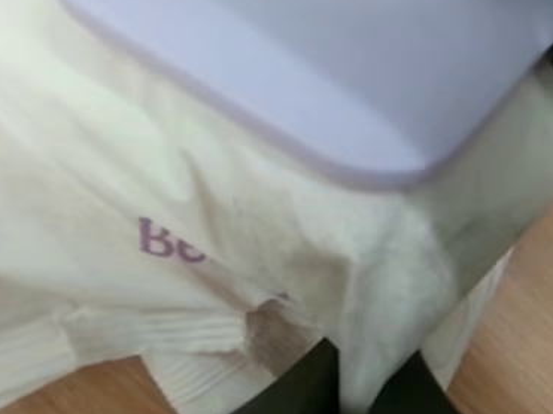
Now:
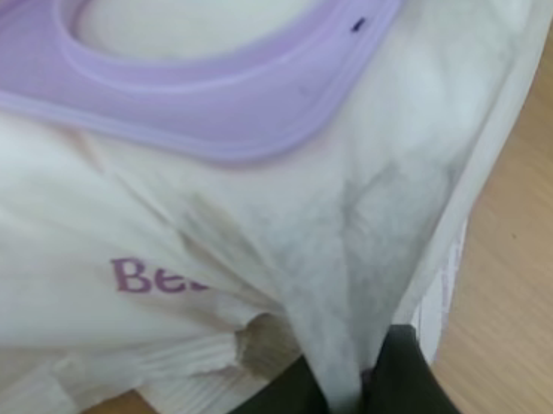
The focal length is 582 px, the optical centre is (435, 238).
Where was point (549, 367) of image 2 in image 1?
[551, 377]
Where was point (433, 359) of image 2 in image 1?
[436, 366]
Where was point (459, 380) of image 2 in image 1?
[462, 387]
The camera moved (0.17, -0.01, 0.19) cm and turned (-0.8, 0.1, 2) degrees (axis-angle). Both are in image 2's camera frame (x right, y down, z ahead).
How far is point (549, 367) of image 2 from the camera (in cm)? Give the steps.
Match in image 1: (551, 377)
Lens distortion: small
With the camera's turn undone = (551, 377) rotated by (0.8, -0.1, -2) degrees = (554, 364)
Parallax in x = 554 − 549 = 5 px, too small to triangulate
Estimated depth ≈ 16.0 cm
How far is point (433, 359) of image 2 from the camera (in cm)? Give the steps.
Match in image 1: (436, 366)
Lens distortion: small
With the camera's turn undone = (436, 366) rotated by (0.8, -0.1, -2) degrees = (439, 357)
Parallax in x = 439 − 433 = 6 px, too small to triangulate
Estimated depth ≈ 15.0 cm
